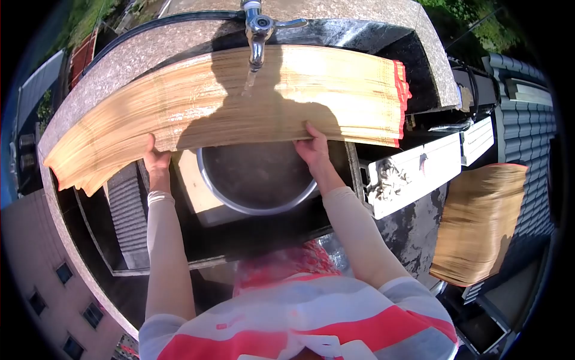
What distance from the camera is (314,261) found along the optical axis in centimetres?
52.8

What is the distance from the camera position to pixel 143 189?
0.50 metres

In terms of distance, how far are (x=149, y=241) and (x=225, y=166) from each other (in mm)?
307

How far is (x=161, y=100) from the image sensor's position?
37.0 centimetres

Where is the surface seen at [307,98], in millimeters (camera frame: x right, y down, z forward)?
(68, -204, 428)

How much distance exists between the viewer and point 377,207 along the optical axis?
676 millimetres

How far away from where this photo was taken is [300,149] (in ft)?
1.56

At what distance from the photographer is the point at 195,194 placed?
2.017 feet

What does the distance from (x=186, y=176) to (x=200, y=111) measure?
280mm

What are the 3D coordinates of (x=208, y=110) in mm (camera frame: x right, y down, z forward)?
(-179, -173, 415)

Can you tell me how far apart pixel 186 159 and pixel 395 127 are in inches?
26.42

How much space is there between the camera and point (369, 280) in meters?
0.23

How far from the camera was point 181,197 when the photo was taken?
1.990 feet

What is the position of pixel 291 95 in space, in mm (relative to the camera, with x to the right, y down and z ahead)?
(28, -206, 420)

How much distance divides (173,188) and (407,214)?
1.72m

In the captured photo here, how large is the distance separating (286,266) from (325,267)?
0.13m

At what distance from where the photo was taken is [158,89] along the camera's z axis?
350mm

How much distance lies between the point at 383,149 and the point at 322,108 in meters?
1.65
